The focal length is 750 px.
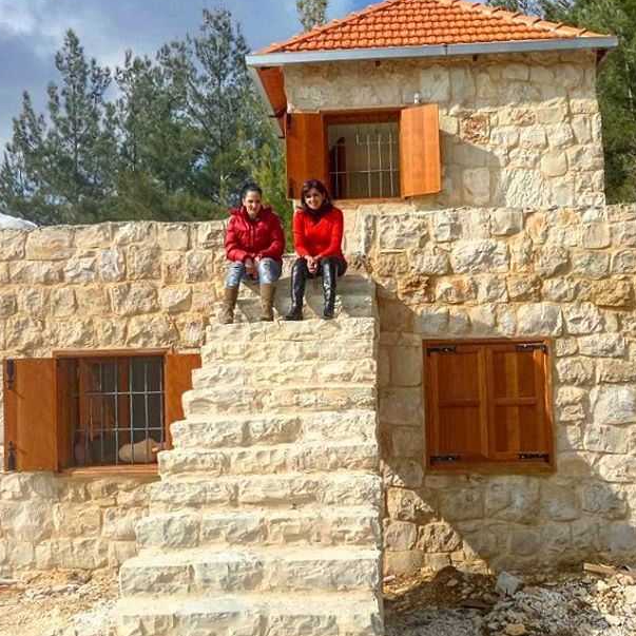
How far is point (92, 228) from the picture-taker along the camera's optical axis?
252 inches

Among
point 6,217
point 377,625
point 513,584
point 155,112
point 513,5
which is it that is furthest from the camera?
point 155,112

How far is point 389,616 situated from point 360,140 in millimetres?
6142

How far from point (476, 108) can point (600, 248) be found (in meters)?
3.49

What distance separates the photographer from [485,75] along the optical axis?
349 inches

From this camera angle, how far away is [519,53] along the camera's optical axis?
28.8 feet

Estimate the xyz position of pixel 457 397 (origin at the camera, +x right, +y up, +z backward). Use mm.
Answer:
(1128, -641, -6086)

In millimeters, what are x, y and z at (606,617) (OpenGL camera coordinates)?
(1932, -2003, -5012)

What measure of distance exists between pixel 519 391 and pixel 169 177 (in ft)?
51.8

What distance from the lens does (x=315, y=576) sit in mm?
3485

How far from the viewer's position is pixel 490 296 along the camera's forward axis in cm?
602

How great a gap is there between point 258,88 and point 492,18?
305 cm

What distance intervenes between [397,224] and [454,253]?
1.69 ft

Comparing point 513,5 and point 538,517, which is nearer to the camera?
point 538,517

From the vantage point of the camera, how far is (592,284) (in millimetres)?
5982

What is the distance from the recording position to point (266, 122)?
18.6m

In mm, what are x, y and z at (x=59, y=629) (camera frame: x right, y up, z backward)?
(-1815, -2185, -5278)

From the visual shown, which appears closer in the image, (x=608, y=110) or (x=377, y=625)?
(x=377, y=625)

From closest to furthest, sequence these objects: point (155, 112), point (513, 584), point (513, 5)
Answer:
point (513, 584)
point (513, 5)
point (155, 112)

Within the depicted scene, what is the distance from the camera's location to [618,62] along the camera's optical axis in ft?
45.5

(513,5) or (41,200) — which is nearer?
(513,5)

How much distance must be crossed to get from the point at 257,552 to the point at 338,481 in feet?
1.84

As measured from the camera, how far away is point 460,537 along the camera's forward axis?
5.98 meters
